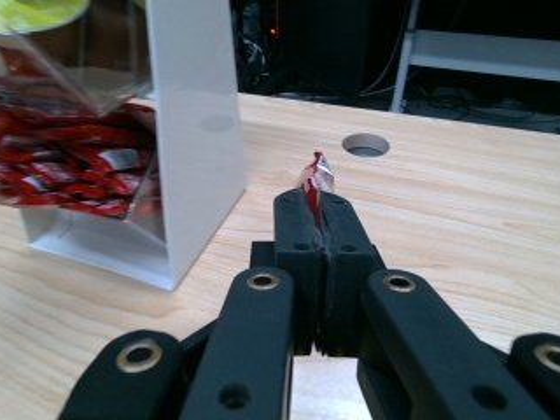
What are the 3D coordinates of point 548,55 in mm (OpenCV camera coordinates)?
(1049, -605, 1479)

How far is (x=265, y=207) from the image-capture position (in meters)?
0.33

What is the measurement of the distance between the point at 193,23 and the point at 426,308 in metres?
0.21

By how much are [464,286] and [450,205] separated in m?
0.09

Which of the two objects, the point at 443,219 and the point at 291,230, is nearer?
the point at 291,230

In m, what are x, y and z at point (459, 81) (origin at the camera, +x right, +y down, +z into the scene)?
(0.953, -0.683, 2.016)

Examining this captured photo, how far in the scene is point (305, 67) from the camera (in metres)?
1.75

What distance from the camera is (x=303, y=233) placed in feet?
0.29

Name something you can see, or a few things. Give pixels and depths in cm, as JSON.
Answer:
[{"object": "tabletop", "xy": [476, 228], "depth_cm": 30.2}, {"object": "white dispenser", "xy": [196, 123], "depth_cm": 24.7}]

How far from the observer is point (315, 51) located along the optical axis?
1.65 meters

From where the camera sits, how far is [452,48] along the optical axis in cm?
160.0

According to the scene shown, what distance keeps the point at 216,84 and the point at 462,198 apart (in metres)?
0.23

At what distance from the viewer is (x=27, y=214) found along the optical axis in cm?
29.5

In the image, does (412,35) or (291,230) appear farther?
(412,35)

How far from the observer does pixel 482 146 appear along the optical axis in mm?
398

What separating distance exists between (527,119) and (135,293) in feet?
6.72

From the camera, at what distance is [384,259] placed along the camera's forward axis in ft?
0.92

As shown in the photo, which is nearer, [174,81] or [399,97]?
[174,81]
